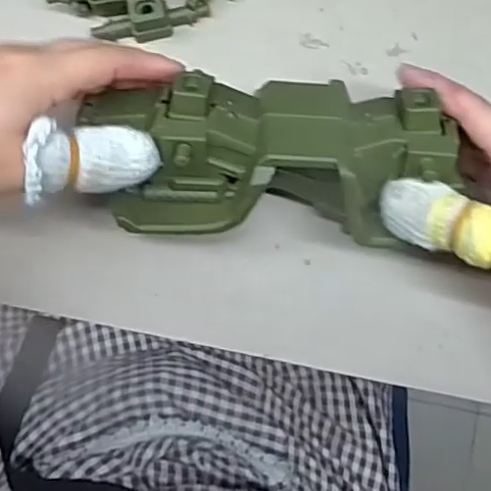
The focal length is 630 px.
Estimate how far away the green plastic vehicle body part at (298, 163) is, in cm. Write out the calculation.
Endpoints: (76, 121), (460, 142)
Actual size ~ 18.8 cm
Size in the image = sqrt((460 - 76)**2 + (142 - 121)**2) = 385 px
Depth = focal length * actual size / size in the image = 630 * 18.8 / 385 = 30.8 cm
